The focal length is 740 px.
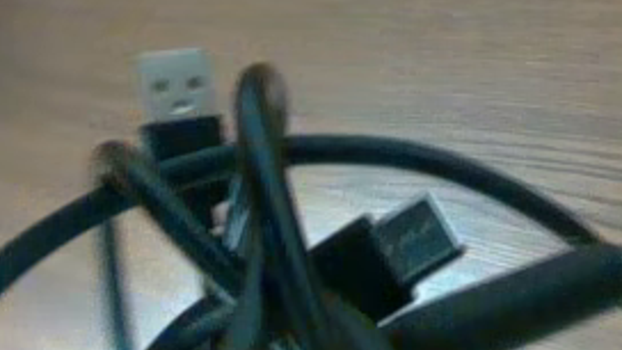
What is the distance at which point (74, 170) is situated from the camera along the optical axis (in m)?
0.556

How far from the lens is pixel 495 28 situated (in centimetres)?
31.1

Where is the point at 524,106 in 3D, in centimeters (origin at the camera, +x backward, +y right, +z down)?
(-30.7, 9.2, -2.9)

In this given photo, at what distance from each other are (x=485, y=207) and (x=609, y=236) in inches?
2.33

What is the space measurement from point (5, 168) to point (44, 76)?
9.9cm

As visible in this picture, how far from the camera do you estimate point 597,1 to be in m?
0.277

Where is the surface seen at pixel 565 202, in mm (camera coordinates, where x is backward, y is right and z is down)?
(-302, 108, 12)

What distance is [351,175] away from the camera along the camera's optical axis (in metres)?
0.382

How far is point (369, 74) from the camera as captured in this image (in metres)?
0.362

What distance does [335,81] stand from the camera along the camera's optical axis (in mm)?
378

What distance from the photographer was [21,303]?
0.639 metres

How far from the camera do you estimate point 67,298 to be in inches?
23.27

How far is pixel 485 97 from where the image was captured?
1.051ft

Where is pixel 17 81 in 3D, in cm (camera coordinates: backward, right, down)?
(-58.8, -21.0, -6.9)

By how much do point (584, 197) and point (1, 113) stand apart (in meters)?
0.470
